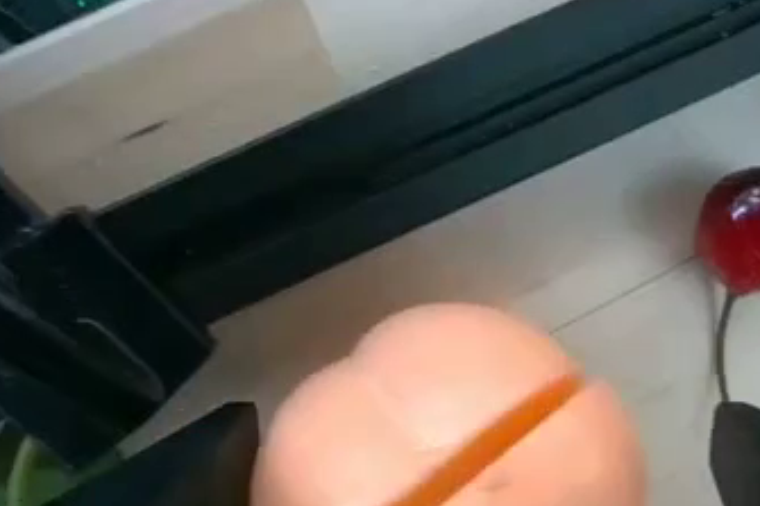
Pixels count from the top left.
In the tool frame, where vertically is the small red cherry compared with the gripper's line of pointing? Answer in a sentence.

In the eye-in-hand camera, the up/down gap between the gripper's aim and the small red cherry is 0.027 m up.

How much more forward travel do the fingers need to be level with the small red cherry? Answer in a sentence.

Moving straight along its axis, the tool tip reaches the level of the small red cherry after 0.019 m.

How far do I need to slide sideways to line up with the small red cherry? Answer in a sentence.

In the left-right direction, the small red cherry is displaced from the claw by 0.041 m right.

